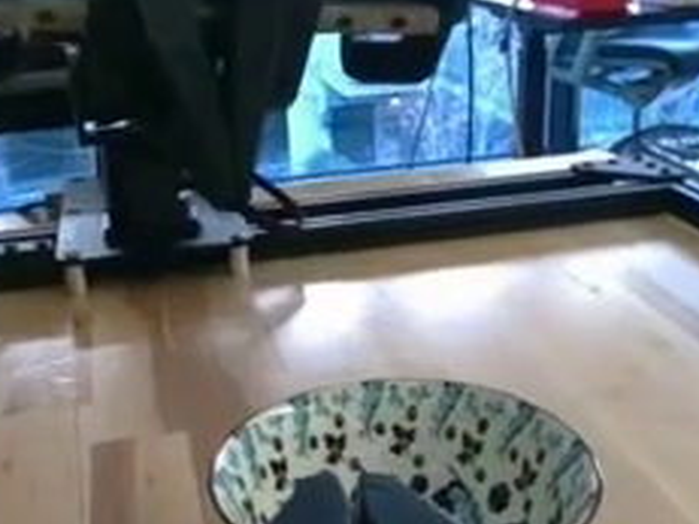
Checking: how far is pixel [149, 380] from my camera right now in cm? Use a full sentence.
The camera sees pixel [149, 380] at a depth of 50 centimetres.

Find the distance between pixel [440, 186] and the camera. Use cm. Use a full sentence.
The picture puts pixel [440, 186] at a depth of 75 centimetres.

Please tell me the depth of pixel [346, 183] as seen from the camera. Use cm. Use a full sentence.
Relative to the camera, pixel [346, 183] sits at a depth of 78 centimetres.

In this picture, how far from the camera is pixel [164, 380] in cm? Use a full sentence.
Pixel [164, 380] lies at roughly 50 centimetres from the camera.

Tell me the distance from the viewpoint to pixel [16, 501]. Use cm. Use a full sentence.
Pixel [16, 501] is at a depth of 39 centimetres.

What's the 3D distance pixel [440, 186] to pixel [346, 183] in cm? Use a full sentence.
Measured in 3D, the distance from pixel [440, 186] to pixel [346, 183] is 7 centimetres.

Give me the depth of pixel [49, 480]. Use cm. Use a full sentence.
In this image, the depth of pixel [49, 480] is roughly 41 centimetres.

